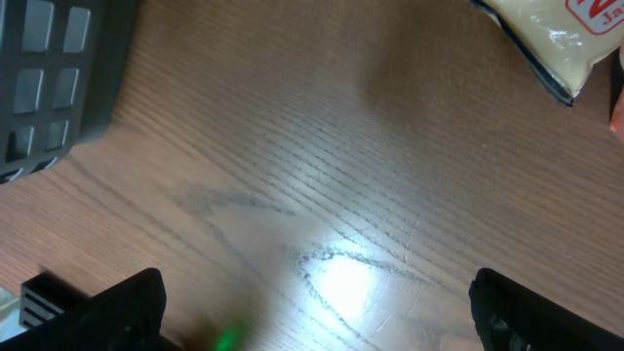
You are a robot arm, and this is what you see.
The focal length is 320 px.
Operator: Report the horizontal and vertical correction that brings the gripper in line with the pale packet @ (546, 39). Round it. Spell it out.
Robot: right ten centimetres and up seven centimetres
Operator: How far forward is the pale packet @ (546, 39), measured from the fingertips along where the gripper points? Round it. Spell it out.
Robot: seven centimetres
